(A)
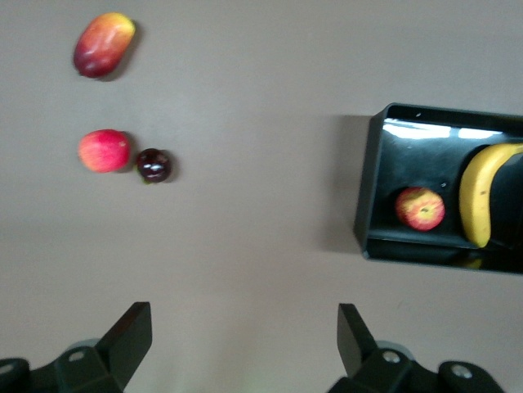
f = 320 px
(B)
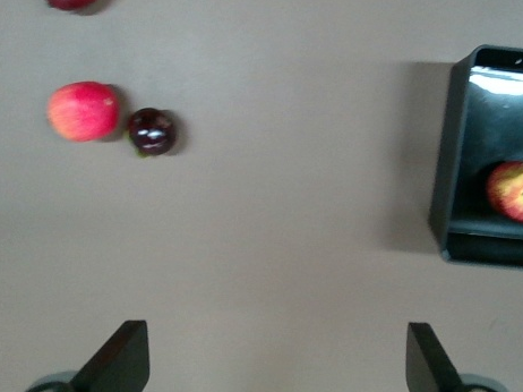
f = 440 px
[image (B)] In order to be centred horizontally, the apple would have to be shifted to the left.
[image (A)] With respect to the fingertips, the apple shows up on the right side of the frame.
